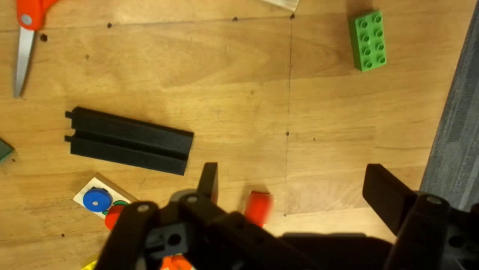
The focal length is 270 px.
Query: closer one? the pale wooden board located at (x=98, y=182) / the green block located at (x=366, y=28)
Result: the green block
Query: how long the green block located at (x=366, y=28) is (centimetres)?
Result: roughly 6.3 cm
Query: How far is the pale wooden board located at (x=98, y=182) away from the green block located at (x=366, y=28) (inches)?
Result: roughly 15.8 in
